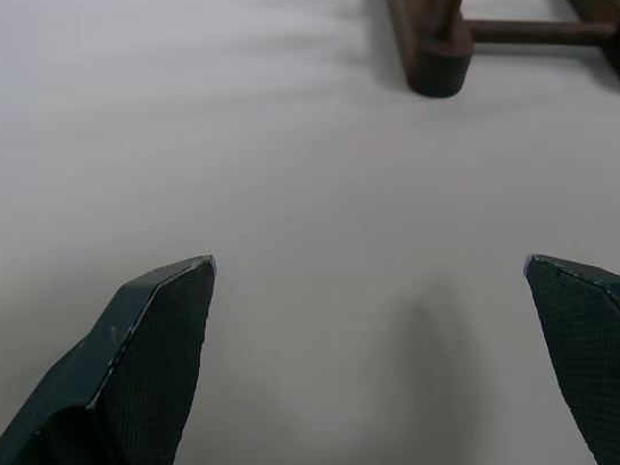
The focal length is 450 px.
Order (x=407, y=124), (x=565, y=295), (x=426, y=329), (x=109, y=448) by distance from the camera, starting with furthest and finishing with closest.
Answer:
1. (x=407, y=124)
2. (x=426, y=329)
3. (x=565, y=295)
4. (x=109, y=448)

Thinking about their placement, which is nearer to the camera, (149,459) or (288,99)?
(149,459)

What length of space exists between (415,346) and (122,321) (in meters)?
0.075

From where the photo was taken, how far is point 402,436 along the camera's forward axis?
102 mm

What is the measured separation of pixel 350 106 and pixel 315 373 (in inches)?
4.16

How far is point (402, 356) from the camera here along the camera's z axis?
11.4 centimetres

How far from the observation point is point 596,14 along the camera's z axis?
20.8 centimetres

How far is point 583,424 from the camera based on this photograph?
0.251ft

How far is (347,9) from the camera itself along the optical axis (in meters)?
0.219

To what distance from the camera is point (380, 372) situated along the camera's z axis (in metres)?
0.111

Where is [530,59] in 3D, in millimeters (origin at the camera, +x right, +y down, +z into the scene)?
(100, -78, 197)

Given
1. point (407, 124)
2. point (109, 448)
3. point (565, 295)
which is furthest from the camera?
point (407, 124)

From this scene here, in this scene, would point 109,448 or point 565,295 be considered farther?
point 565,295

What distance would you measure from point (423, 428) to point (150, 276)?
70 millimetres

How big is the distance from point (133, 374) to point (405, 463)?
0.215 ft

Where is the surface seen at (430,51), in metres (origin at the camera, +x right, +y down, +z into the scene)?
(0.047, -0.070, 0.171)

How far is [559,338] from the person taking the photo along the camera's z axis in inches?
3.38

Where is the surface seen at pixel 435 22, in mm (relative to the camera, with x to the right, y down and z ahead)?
(51, -86, 180)

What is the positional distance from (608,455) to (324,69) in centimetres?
16.3

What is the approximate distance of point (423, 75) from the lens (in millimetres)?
176

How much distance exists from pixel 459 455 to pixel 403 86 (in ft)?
0.452

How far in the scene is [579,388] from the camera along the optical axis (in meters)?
0.078

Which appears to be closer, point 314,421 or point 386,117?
point 314,421
